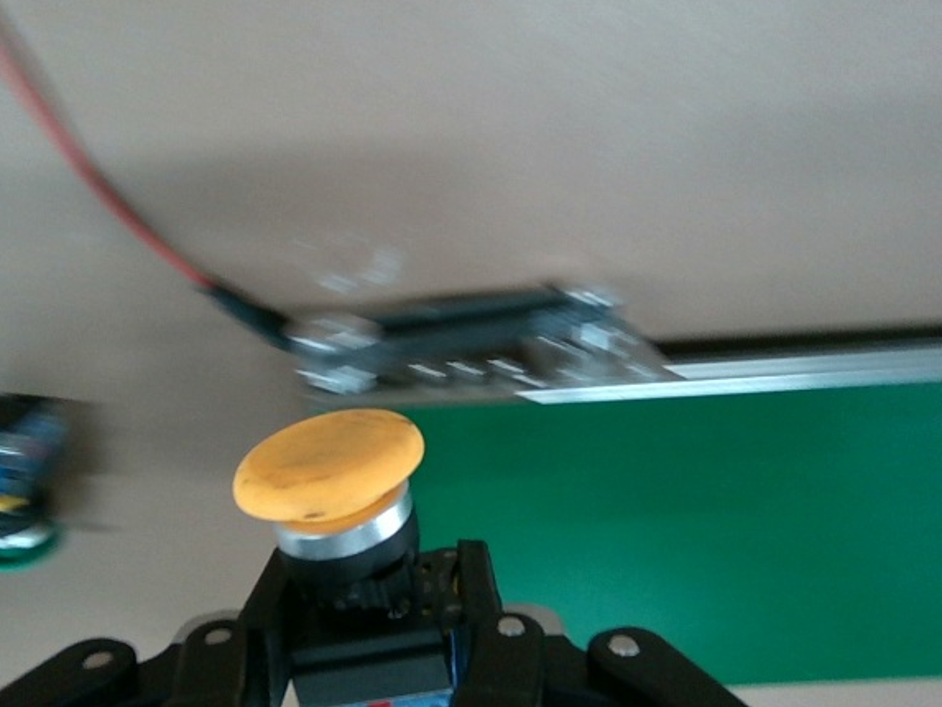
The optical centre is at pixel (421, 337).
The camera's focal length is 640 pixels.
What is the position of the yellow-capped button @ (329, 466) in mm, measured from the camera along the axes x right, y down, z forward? [-19, 26, 131]
